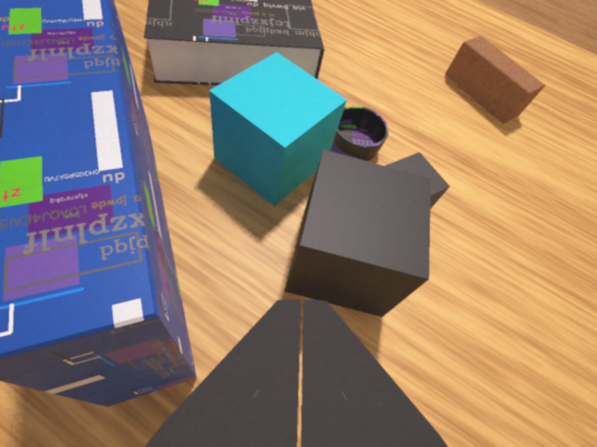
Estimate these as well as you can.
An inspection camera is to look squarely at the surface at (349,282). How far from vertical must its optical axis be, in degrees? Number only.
90
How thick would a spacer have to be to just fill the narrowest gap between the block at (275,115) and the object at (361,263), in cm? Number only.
1.5
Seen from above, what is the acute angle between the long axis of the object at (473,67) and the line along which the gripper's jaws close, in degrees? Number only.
54
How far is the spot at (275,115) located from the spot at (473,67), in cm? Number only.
20.7
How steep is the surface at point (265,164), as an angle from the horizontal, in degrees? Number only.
90
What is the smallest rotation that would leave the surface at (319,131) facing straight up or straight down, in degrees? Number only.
90
